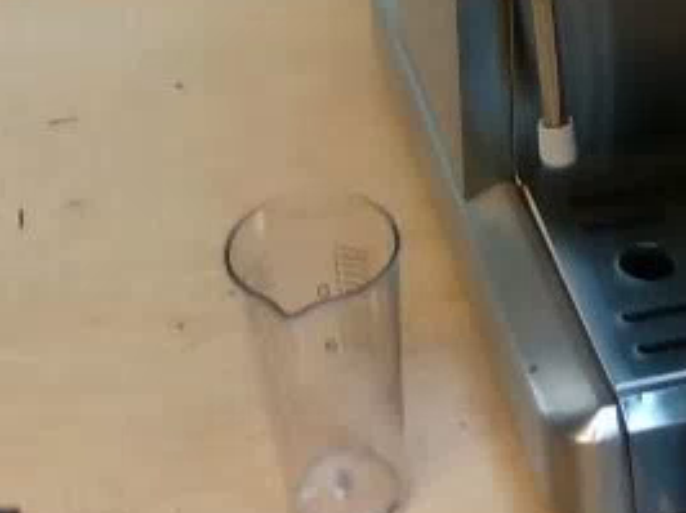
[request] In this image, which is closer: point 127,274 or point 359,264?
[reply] point 359,264
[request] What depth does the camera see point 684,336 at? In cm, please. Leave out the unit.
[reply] 49.3
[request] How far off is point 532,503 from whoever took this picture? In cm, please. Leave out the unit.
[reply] 51.9
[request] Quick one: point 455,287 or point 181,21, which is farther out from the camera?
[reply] point 181,21
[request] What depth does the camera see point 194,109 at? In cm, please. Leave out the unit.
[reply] 70.7
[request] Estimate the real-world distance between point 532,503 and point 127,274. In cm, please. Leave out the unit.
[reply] 19.8
